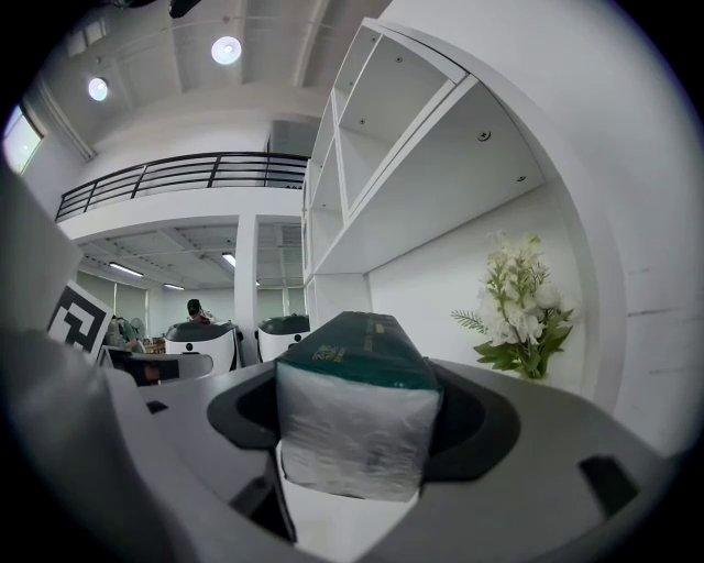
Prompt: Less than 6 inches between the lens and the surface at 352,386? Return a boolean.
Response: true

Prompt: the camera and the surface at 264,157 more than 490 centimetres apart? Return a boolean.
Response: false

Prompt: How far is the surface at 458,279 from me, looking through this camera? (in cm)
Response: The camera is 35.3 centimetres from the surface at 458,279.

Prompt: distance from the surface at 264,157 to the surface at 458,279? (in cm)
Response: It's about 341.9 centimetres.

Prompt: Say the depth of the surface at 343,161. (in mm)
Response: Looks like 324 millimetres.

